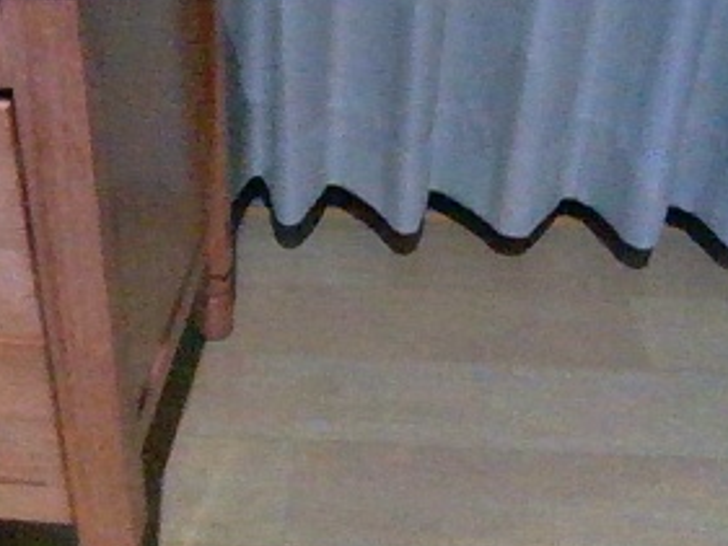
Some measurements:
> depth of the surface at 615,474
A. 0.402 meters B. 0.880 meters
B.
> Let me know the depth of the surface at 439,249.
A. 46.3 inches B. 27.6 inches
A.
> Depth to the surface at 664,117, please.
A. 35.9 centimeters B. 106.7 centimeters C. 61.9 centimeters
B.
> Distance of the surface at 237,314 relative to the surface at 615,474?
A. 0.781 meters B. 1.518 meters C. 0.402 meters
C.
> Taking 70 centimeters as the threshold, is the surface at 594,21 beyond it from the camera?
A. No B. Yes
B.
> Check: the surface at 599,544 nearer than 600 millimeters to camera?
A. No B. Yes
A.
